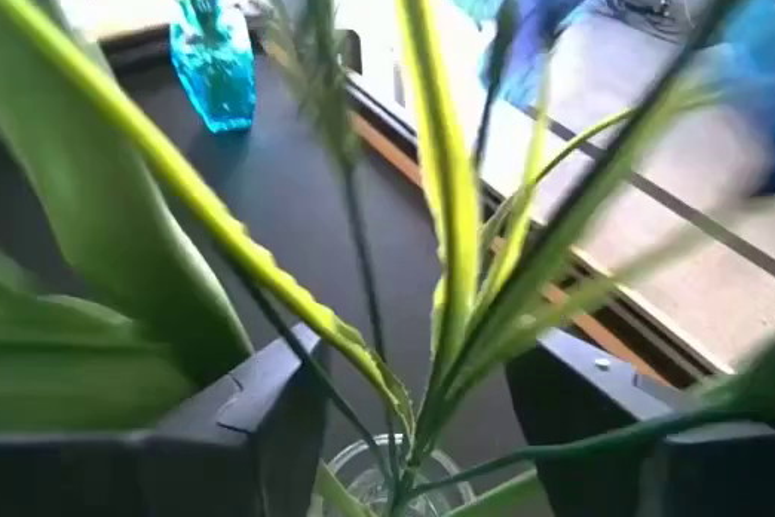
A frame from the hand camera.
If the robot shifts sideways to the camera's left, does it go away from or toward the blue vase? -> toward
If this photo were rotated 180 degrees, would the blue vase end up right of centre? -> yes
